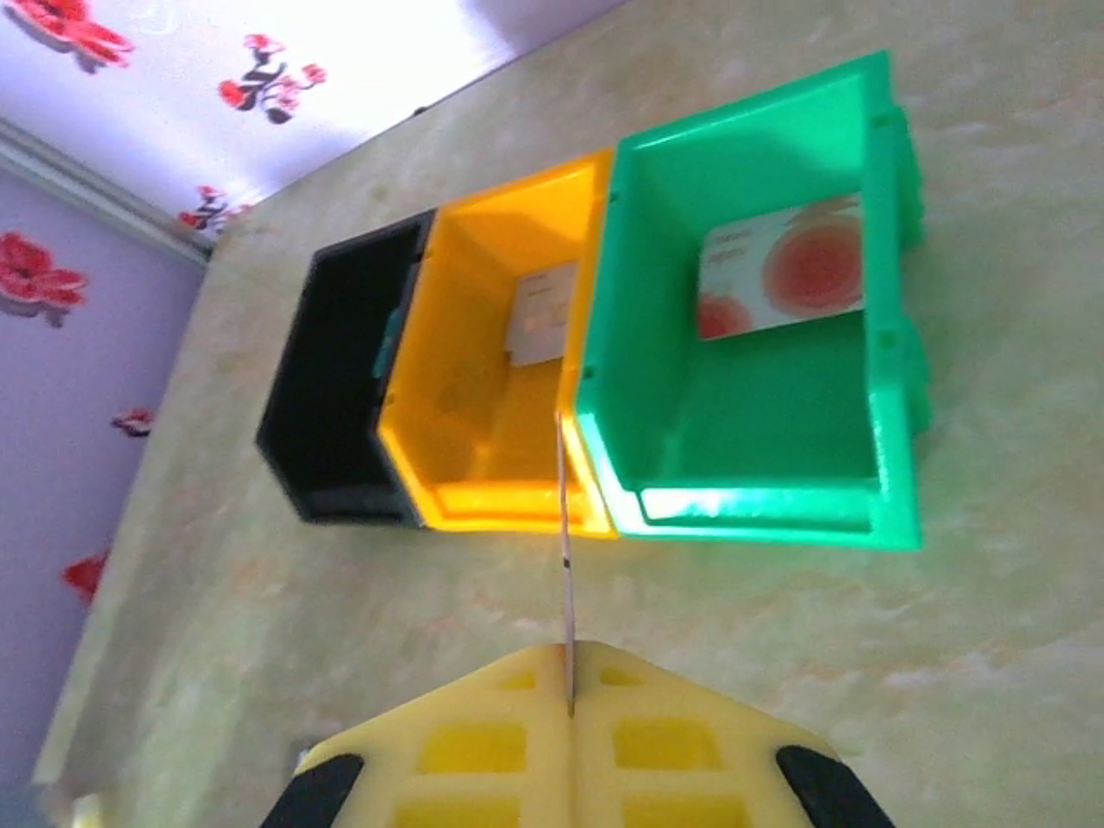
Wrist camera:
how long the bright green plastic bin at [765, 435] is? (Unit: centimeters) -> It's about 18.4 cm long.
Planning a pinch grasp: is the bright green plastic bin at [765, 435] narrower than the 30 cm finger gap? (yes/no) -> Yes
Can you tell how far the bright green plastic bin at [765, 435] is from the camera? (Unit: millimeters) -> About 301 mm.
